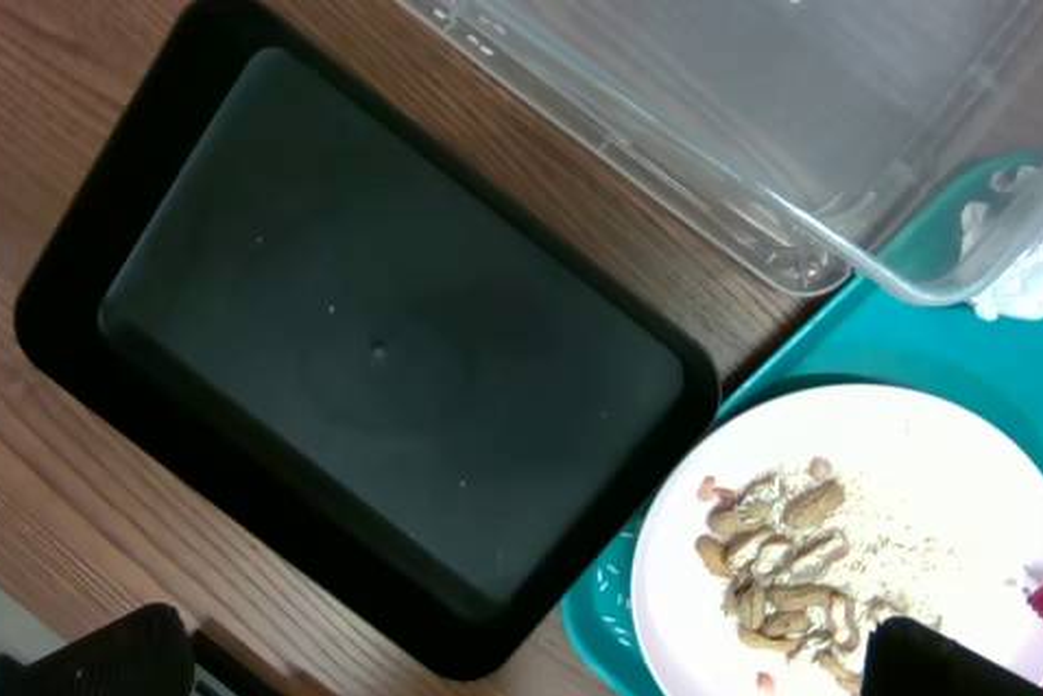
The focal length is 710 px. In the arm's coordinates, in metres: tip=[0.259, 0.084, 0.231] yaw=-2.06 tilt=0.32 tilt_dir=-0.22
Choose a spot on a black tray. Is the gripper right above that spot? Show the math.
Black tray: pixel (356, 348)
Where the gripper would land: (573, 393)
Error right in the picture ≈ -0.102 m
Error up in the picture ≈ 0.019 m
Picture right, in the arm's axes = (cos(yaw), sin(yaw)) = (cos(-2.06), sin(-2.06)) = (-0.470, -0.883)
Picture up, in the arm's axes = (-sin(yaw), cos(yaw)) = (0.883, -0.470)
Move = error right × picture right + error up × picture up = -0.102 × (-0.470, -0.883) + 0.019 × (0.883, -0.470) = (0.065, 0.081) m
Target = tip + move = (0.259, 0.084) + (0.065, 0.081) = (0.324, 0.165) m
Distance to move = √(0.065² + 0.081²) = 0.104 m
Lined up (within 0.02 m)? 0.104 ≥ 0.02, so no
